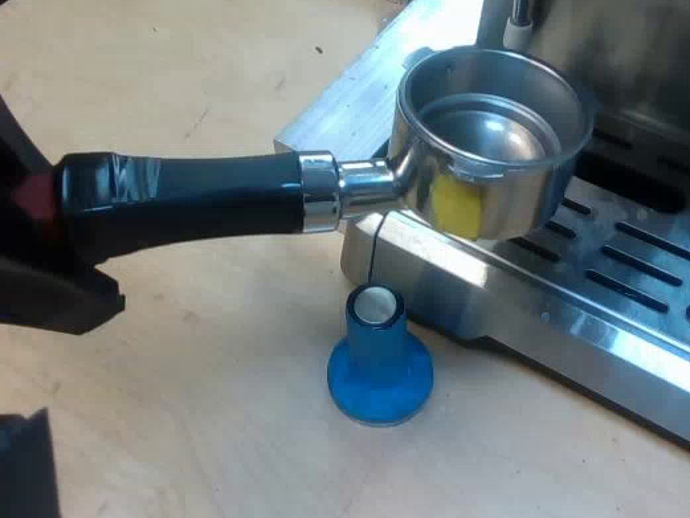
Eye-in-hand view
(1) For the blue tamper located at [379, 363] and the metal holder located at [495, 131], which is farther from the camera?
Solution: the blue tamper
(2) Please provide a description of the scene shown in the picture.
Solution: A dark gripper appears to hold a black-handled portafilter beside a metallic machine, with a blue flanged object standing on the pale surface below.
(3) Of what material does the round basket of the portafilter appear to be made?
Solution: Shiny metal, likely steel
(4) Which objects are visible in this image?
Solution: A portafilter, a blue tamper-like object, part of a metal machine, dark gripper parts and a light-coloured tabletop are visible.
(5) Estimate the camera's range to the spot at pixel [443, 517]. Give it in m. Round it.
Solution: about 0.35m
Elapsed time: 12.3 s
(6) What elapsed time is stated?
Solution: 12.3 s
